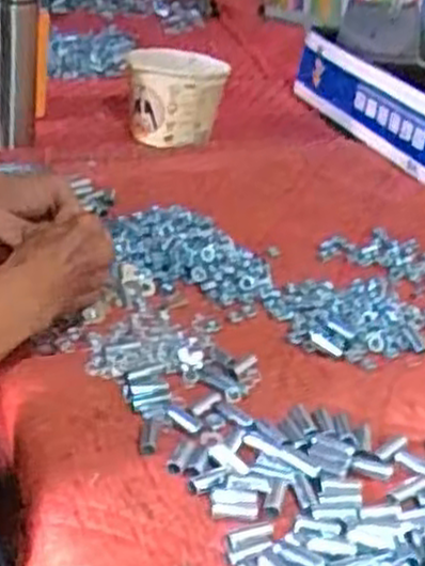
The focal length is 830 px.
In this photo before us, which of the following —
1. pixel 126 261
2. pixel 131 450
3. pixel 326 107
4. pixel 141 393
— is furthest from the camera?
pixel 326 107

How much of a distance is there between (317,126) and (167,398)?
0.843 meters

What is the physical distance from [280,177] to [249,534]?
1.961 ft

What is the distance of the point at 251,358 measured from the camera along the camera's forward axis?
2.494 ft

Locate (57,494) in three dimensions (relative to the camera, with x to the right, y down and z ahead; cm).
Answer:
(-11.2, 15.3, 58.7)

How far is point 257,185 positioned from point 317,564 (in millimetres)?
605

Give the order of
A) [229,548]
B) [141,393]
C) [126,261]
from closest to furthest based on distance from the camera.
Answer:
[229,548]
[141,393]
[126,261]

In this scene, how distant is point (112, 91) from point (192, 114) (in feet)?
0.763

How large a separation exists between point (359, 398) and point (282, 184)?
0.405 metres

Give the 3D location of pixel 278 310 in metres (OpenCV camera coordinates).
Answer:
(0.067, 0.028, 0.854)

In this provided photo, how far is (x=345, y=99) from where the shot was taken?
1359 millimetres

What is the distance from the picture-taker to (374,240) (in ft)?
3.332

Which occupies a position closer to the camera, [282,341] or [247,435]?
[247,435]

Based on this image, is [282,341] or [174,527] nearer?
[174,527]

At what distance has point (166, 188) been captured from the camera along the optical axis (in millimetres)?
1076

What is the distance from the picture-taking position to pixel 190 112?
3.917 feet

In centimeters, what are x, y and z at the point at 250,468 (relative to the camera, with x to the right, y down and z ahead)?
(2.9, 14.3, 63.3)

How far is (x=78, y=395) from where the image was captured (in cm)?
68.3

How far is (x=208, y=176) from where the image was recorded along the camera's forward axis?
1107 millimetres

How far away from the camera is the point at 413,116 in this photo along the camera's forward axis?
121.5 centimetres

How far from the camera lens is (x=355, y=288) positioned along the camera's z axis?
0.891 m

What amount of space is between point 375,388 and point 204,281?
0.714ft

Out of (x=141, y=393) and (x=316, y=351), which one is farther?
(x=316, y=351)
